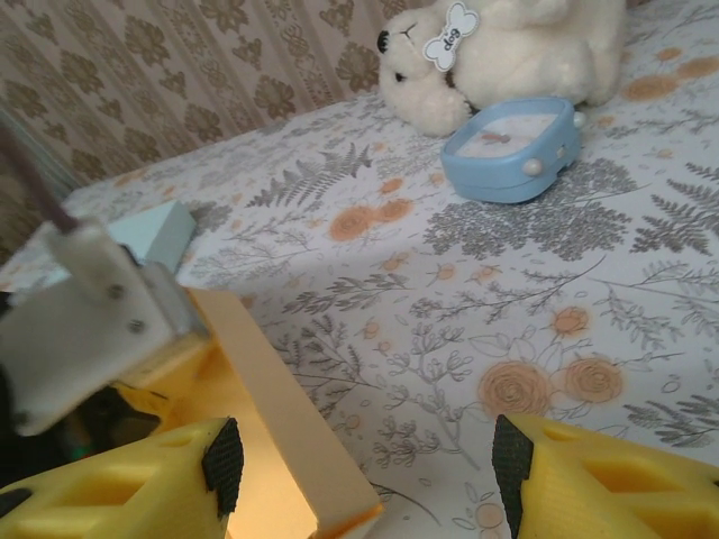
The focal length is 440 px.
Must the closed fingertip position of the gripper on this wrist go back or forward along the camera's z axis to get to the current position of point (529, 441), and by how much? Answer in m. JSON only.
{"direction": "back", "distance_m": 0.018}

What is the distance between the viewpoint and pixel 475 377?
258 millimetres

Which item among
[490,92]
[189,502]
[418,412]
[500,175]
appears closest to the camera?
[189,502]

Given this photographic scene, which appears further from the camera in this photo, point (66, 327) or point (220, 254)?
point (220, 254)

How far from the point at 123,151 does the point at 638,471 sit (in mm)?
896

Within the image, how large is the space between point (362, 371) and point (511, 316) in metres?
0.103

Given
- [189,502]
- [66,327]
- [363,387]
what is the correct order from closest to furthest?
[189,502] < [66,327] < [363,387]

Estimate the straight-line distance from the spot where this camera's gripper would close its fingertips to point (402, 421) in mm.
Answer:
174

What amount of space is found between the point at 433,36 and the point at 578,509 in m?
0.418

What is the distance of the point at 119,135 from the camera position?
760mm

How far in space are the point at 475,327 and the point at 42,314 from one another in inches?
9.02

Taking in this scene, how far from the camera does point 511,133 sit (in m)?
0.346

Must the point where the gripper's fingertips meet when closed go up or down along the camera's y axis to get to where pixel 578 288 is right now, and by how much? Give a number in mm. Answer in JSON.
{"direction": "up", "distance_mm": 24}

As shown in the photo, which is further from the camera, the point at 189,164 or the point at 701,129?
the point at 189,164

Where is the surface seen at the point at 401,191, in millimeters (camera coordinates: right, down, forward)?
(36, -73, 413)

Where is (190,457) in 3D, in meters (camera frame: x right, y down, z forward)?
(-0.029, 0.031, 0.072)

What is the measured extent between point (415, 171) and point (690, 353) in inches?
10.74

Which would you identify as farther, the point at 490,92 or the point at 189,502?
the point at 490,92

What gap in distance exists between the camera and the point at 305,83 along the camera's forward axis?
2.088ft

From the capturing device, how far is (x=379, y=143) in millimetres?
491

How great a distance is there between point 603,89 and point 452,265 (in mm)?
204

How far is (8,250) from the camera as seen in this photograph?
29.91 inches

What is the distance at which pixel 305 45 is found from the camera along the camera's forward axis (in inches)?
23.49

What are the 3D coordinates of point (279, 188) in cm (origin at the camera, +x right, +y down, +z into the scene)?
(-9.7, -9.4, 50.9)

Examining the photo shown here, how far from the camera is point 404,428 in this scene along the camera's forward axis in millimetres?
254

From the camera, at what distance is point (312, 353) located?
0.320 metres

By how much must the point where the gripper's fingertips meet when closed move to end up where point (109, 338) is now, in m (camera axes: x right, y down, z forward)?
(-0.101, -0.008, 0.079)
